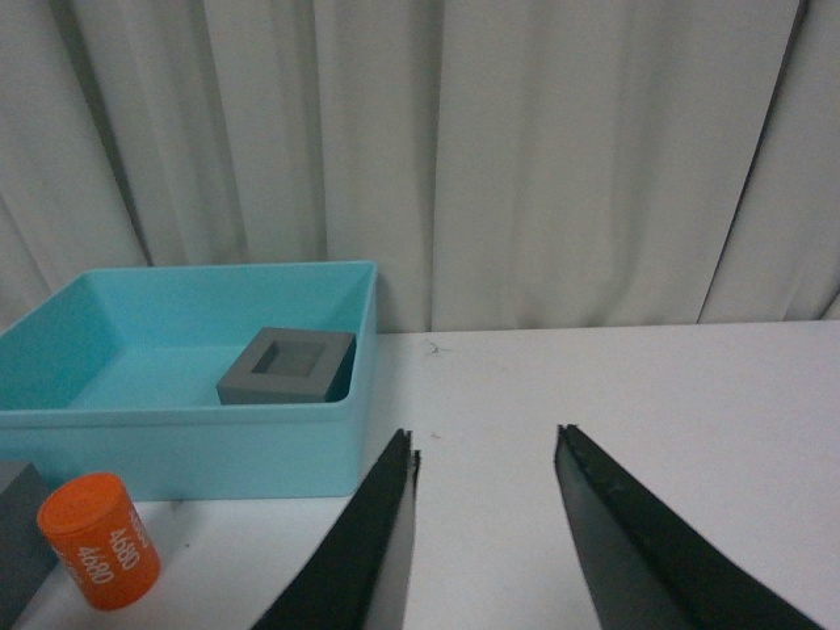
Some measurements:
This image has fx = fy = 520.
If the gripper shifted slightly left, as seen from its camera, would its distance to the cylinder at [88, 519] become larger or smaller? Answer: smaller
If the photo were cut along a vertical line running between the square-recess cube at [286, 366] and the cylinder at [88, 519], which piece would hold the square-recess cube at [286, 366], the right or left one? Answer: right
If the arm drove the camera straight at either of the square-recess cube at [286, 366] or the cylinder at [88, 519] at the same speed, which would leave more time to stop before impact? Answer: the square-recess cube
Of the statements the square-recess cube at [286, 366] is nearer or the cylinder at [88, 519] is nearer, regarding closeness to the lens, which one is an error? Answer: the square-recess cube is nearer
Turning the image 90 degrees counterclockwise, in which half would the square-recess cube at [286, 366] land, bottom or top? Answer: bottom
